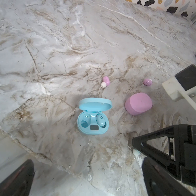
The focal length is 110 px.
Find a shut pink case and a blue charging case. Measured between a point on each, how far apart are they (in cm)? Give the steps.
Shut pink case: pixel (138, 103), depth ~ 23.1 cm
Blue charging case: pixel (93, 129), depth ~ 19.2 cm
Difference in the image plane ~ 10.6 cm
Depth difference = 23.1 - 19.2 = 3.9 cm
Straight-line distance = sqrt(difference in the image plane**2 + depth difference**2) = sqrt(10.6**2 + 3.9**2) = 11.3 cm
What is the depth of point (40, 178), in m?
0.161
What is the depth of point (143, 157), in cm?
21.5
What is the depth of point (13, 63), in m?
0.222
